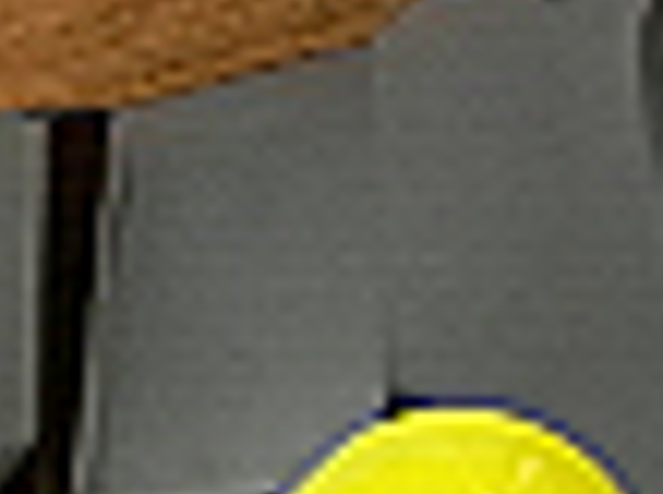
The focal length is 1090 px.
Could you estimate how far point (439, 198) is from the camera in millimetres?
480

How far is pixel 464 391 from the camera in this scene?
17.76 inches

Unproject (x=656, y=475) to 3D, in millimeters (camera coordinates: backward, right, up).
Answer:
(-402, 125, -88)

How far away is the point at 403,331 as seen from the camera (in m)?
0.473

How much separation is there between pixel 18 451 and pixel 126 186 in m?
0.152

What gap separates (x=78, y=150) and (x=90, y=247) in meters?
0.052

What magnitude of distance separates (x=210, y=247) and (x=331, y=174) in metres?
0.076

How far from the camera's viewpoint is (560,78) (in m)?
0.462

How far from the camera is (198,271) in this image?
0.583 meters

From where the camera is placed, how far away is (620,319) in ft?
1.394

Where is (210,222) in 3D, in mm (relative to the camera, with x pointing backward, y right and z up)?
(-588, -60, 11)

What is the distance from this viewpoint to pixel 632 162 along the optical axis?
17.23 inches

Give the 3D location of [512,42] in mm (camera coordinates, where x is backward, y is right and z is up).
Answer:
(-478, 79, 89)

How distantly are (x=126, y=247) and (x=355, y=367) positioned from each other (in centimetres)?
15.8

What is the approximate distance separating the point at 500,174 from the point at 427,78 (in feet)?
0.200

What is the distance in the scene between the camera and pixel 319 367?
532 mm

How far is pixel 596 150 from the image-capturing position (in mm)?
447
